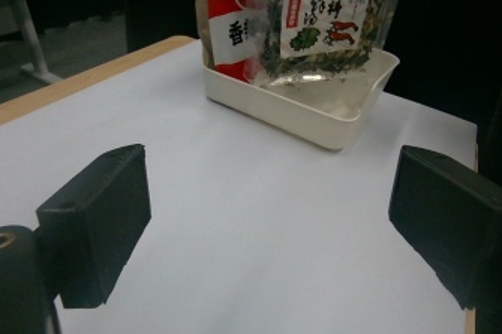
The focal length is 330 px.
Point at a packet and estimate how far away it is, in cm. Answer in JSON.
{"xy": [319, 35], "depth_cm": 37.8}
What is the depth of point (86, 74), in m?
0.506
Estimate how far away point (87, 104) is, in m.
0.423
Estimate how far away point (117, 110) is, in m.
0.421
